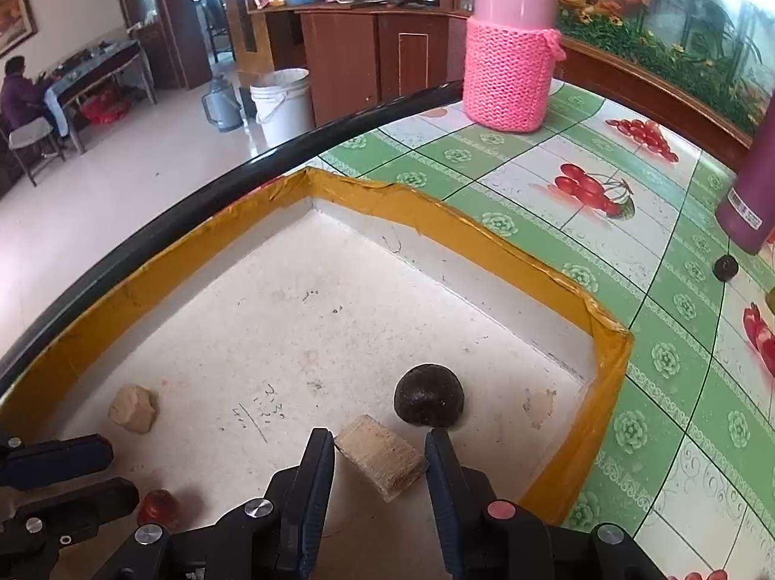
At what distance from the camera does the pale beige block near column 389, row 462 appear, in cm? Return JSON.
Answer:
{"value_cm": 10.3}
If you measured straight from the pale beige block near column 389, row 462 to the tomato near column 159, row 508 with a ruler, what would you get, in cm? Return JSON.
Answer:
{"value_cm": 8.5}
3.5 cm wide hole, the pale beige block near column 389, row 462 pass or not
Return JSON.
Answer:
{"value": true}
